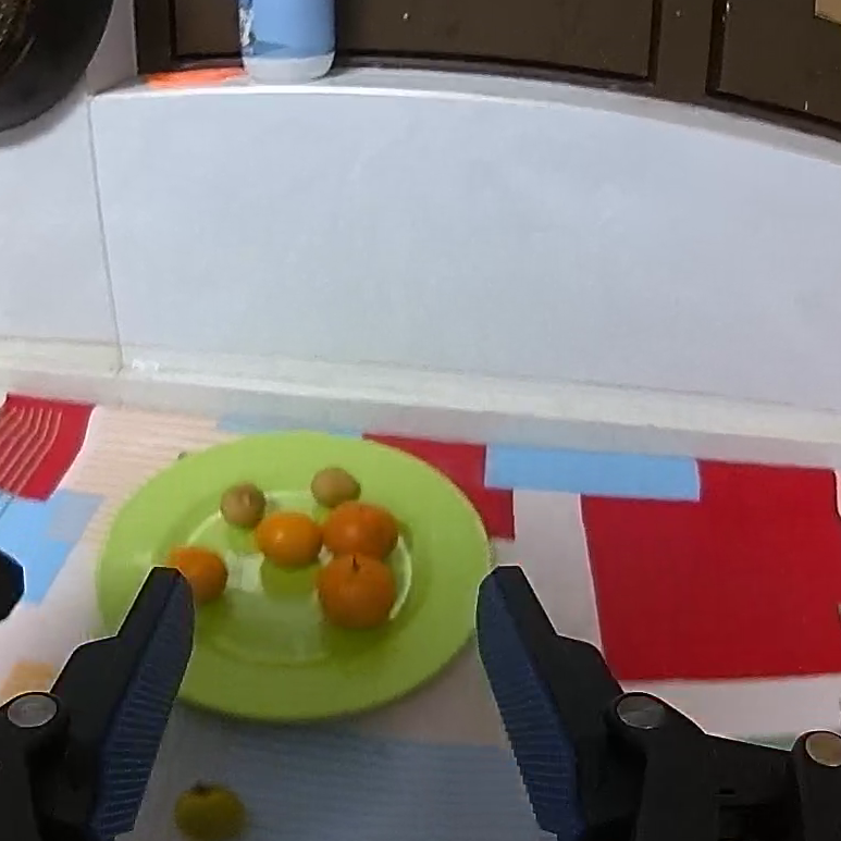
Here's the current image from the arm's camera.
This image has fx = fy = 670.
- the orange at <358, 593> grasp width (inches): 1.6
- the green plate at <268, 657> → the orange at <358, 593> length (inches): 2.2
